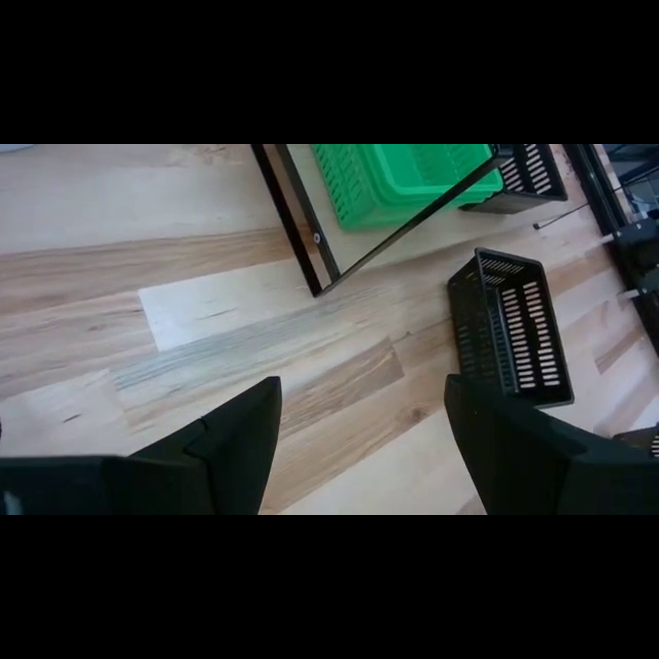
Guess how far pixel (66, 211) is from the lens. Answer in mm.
About 210 millimetres.

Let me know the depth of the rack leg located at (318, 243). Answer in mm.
Roughly 252 millimetres from the viewpoint.

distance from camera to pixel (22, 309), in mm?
189 millimetres or so.

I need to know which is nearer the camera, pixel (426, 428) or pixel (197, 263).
Going with pixel (197, 263).

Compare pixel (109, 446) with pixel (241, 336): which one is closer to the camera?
Pixel (109, 446).

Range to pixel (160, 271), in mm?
Roughly 230 millimetres.

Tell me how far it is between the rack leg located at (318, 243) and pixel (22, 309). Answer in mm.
Somewhere around 187 millimetres.

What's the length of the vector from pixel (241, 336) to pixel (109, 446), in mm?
approx 105 millimetres

